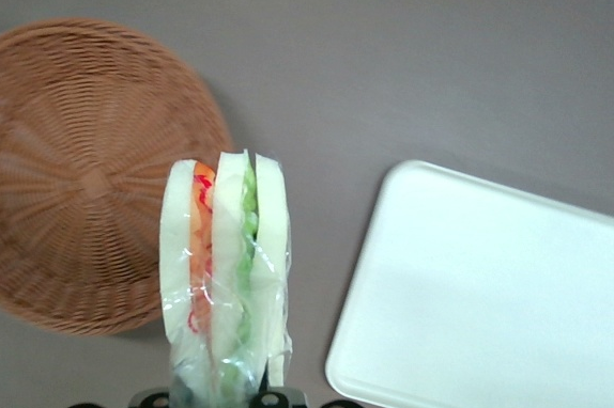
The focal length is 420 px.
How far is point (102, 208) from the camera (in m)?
0.430
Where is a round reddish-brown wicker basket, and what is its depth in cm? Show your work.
Location: (63, 124)
Opposite edges: (6, 309), (125, 27)
Size in the image = √((125 - 6)² + (309 - 27)²) = 306 px
Actual size ≈ 28.6 cm
Distance = focal length × actual size / size in the image = 420 × 28.6 / 306 = 39.3 cm
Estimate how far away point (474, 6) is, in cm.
41.6
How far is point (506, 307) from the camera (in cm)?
45.0
